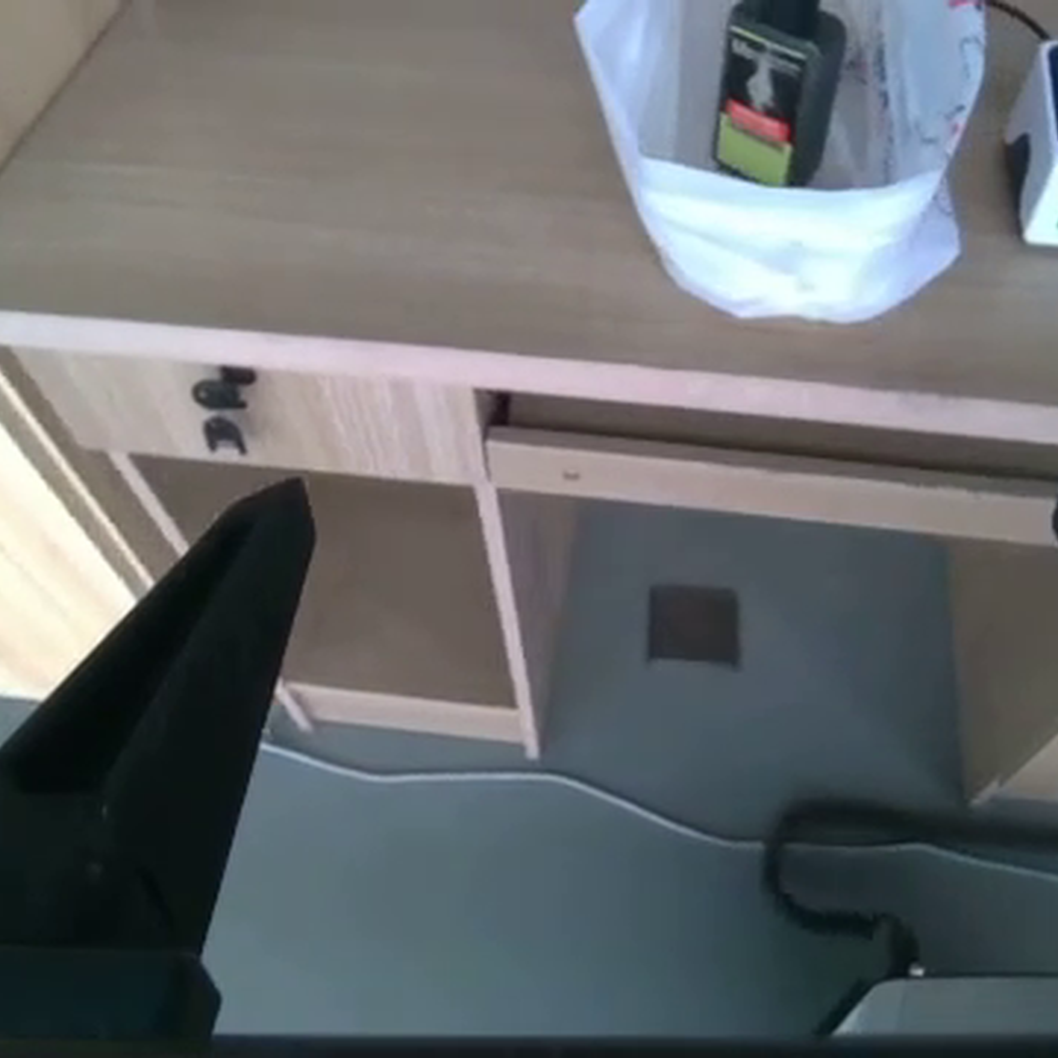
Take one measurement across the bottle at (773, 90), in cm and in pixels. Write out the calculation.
Physical span ≈ 6.1 cm
Opposite edges: (723, 85), (832, 97)
Span in pixels = sqrt((832 - 723)^2 + (97 - 85)^2) = 110 px
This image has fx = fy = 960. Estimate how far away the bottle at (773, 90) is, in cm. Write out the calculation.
Distance from the camera = focal length * physical span / span in pixels = 960 * 6.1 / 110 = 53.2 cm
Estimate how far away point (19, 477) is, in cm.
68.7
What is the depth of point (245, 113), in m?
0.624
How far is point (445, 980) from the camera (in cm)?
100.5
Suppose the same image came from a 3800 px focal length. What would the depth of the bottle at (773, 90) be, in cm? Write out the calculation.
Distance from the camera = focal length * physical span / span in pixels = 3800 * 6.1 / 110 = 210.7 cm
